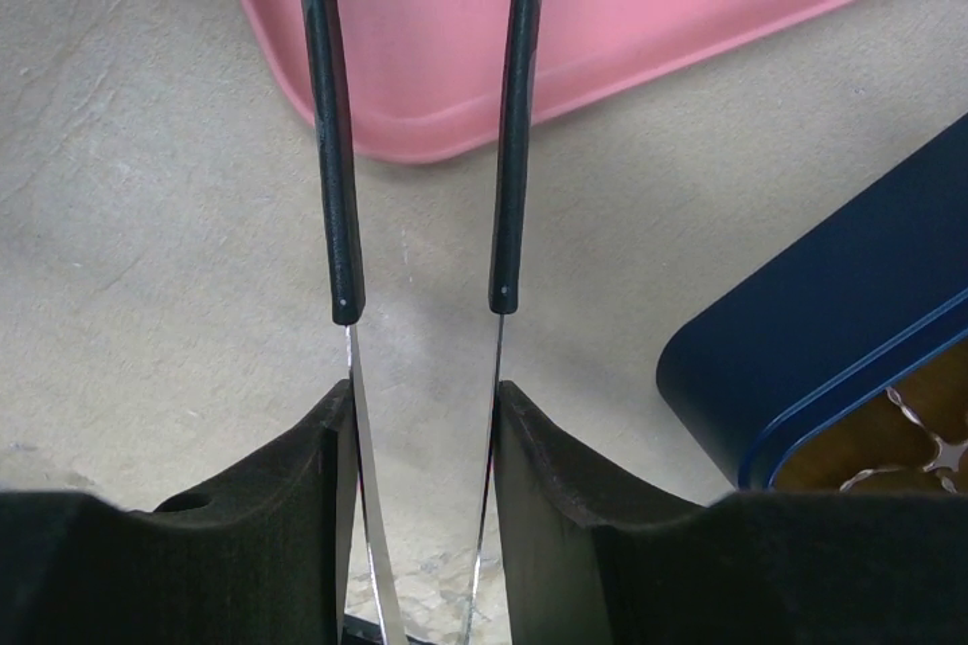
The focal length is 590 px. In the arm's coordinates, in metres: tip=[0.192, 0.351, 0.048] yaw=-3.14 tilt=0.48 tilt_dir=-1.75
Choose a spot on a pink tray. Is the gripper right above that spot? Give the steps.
Pink tray: pixel (424, 43)
Spot straight below the gripper: (416, 330)
Gap right in the image ≈ 0.003 m
Gap up in the image ≈ 0.082 m
Image right, in the arm's axes = (cos(yaw), sin(yaw)) = (cos(-3.14), sin(-3.14)) = (-1.000, -0.002)
Image up, in the arm's axes = (-sin(yaw), cos(yaw)) = (0.002, -1.000)
Move = gap right × image right + gap up × image up = 0.003 × (-1.000, -0.002) + 0.082 × (0.002, -1.000) = (-0.003, -0.082) m
Goal = tip + move = (0.192, 0.351) + (-0.003, -0.082) = (0.189, 0.269) m
Length of the move = √((-0.003)² + (-0.082)²) = 0.082 m
Lined up (within 0.02 m)? 0.082 ≥ 0.02, so no
